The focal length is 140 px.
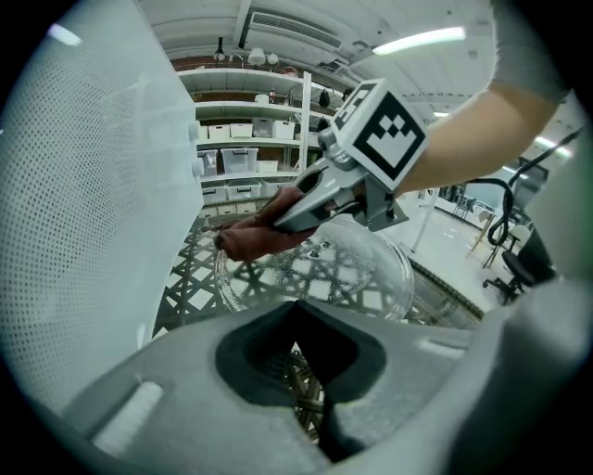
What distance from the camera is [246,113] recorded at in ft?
4.822

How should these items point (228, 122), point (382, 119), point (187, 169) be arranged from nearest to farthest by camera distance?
1. point (382, 119)
2. point (187, 169)
3. point (228, 122)

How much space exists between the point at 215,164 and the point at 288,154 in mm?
1260

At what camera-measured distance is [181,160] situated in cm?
17.0

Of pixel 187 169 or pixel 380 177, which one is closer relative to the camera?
pixel 380 177

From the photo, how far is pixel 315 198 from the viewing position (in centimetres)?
14.2

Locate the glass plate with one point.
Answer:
(352, 270)

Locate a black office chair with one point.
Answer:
(518, 270)

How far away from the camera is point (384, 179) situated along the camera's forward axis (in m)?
0.100

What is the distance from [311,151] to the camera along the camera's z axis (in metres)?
2.057

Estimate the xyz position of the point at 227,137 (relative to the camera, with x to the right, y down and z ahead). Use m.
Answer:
(-0.743, -1.068, 1.288)

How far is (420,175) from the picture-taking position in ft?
0.367

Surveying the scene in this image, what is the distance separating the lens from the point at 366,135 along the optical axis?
8.2 centimetres

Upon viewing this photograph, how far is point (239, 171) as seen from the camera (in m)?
1.533

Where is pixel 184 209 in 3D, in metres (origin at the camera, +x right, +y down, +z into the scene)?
(-0.171, -0.039, 0.185)

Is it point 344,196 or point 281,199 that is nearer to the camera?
point 344,196

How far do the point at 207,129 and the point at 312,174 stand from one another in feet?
5.686

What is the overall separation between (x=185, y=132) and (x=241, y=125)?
1.512 metres

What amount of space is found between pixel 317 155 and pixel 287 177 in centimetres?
55.0
